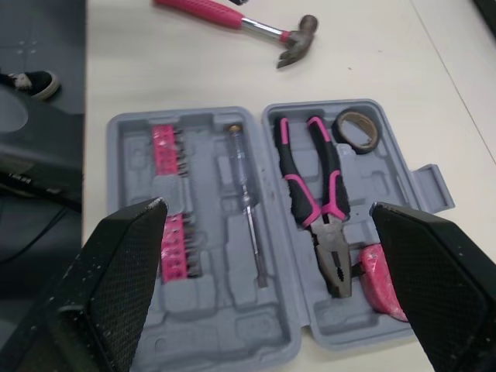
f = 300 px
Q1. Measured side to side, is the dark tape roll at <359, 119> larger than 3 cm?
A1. Yes.

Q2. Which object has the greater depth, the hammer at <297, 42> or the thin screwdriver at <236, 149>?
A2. hammer

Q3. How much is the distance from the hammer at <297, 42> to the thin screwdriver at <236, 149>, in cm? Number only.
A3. 14.8

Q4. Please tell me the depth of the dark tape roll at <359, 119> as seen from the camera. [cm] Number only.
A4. 28.7

